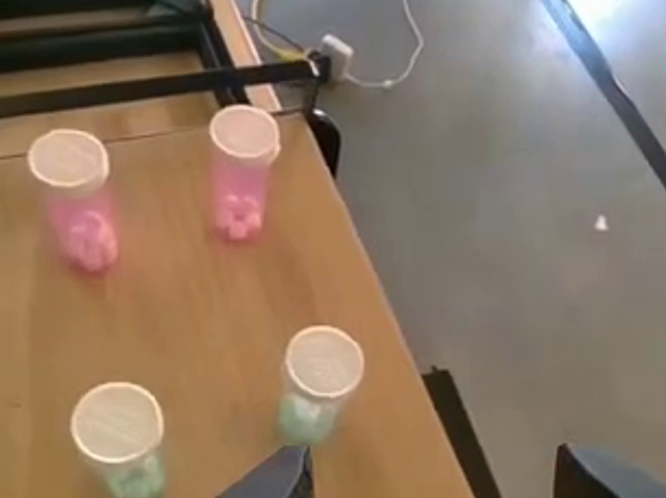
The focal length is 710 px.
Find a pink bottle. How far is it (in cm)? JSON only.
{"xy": [66, 156], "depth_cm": 25.0}
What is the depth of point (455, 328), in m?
1.486
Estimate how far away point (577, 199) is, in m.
1.728
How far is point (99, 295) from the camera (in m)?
0.296
